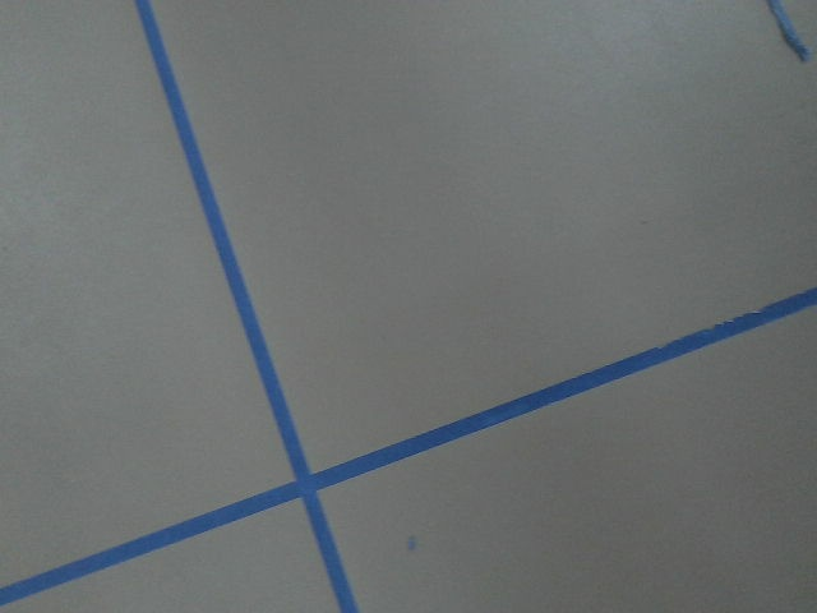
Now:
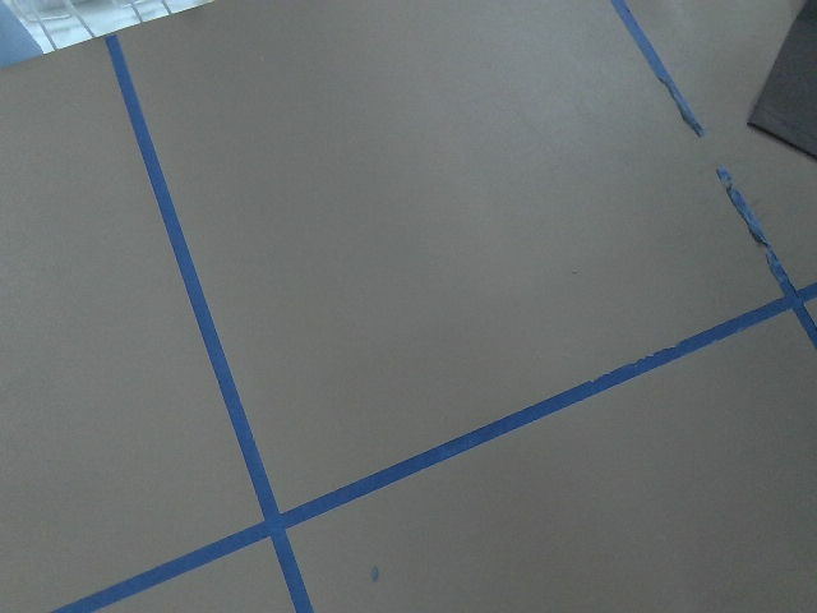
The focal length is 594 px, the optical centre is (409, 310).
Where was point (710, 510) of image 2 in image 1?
[782, 492]
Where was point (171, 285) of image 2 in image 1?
[196, 225]
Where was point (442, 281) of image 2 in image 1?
[493, 228]
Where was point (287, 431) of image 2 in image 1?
[320, 387]
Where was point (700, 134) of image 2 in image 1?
[804, 59]
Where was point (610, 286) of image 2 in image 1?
[686, 238]
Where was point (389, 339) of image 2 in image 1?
[432, 291]
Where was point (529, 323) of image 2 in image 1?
[590, 278]
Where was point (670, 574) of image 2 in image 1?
[732, 558]
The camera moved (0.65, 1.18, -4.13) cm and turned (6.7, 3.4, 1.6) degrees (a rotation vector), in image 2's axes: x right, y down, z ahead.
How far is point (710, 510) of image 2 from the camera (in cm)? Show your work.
In image 1: (782, 492)
Lens distortion: small
Without the rotation = (782, 492) rotated by (-6.7, -3.4, -1.6) degrees = (755, 553)
Parallax in x = 755 - 710 = 45 px
Pixels from centre = 755 - 409 = 346 px
Depth = (focal length × move right - pixels from centre × move ahead) / parallax = (594 × 0.65 - 346 × (-4.13)) / 45 = (386.1 - (-1428.98)) / 45 = 1815.08 / 45 = 40.3 cm
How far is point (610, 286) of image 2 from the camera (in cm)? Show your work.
In image 1: (686, 238)
Lens distortion: small
Without the rotation = (686, 238) rotated by (-6.7, -3.4, -1.6) degrees = (641, 302)
Parallax in x = 641 - 610 = 31 px
Pixels from centre = 641 - 409 = 232 px
Depth = (focal length × move right - pixels from centre × move ahead) / parallax = (594 × 0.65 - 232 × (-4.13)) / 31 = (386.1 - (-958.16)) / 31 = 1344.26 / 31 = 43.4 cm
